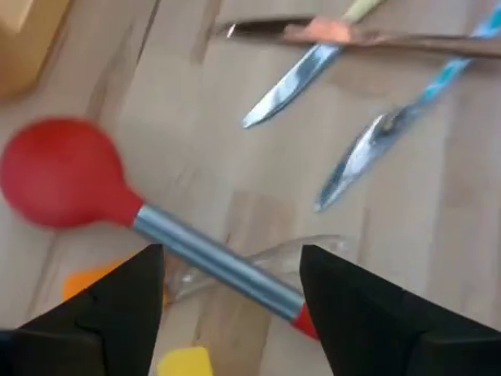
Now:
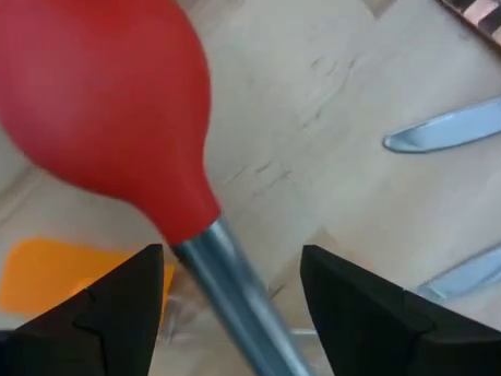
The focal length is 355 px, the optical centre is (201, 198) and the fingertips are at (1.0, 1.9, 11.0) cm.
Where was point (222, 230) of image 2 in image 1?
[156, 208]
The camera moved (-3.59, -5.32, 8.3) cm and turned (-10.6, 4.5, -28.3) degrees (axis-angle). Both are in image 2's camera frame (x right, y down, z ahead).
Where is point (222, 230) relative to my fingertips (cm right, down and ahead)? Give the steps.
In image 1: (156, 208)
Lens distortion: small
With the camera's turn undone = (156, 208) rotated by (10.6, -4.5, 28.3) degrees = (144, 114)
Parallax in y = 114 - 230 = -116 px
Pixels from centre = 114 - 198 = -84 px
Depth = (focal length · move down - pixels from centre · move ahead) / parallax = (355 · (-5.32) - (-84) · 8.3) / (-116) = (-1888.6 - (-697.2)) / (-116) = -1191.4 / (-116) = 10.3 cm
Right of the camera = (x - centre x) · depth / focal length = (222 - 201) · 10.3 / 355 = 0.6 cm
Down from the camera = (y - centre y) · depth / focal length = (230 - 198) · 10.3 / 355 = 0.9 cm
Offset = (right, down, depth) - fingertips = (0.6, 0.9, 10.3) - (1.0, 1.9, 11.0) = (-0.4, -1.0, -0.7) cm
Between the fingers? maybe
